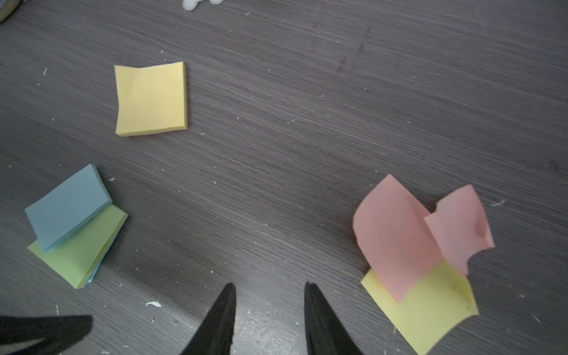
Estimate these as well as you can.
1. If every pixel's x were replaced by width minus x, which side would the pink page at pixel 395,239 land on, right or left?
left
2. Sweeping upward from the bottom border of the picture, would the yellow paper page at pixel 438,302 be reached before the pink page at pixel 395,239?
yes
3. Hooking the yellow paper page at pixel 438,302 and towing it rightward across the picture would take it which way, toward the centre or away from the centre?
away from the centre
4. If the items were numbered upward starting from the bottom of the picture, which of the yellow paper page at pixel 438,302 or the pink page at pixel 395,239 gets the larger number?
the pink page
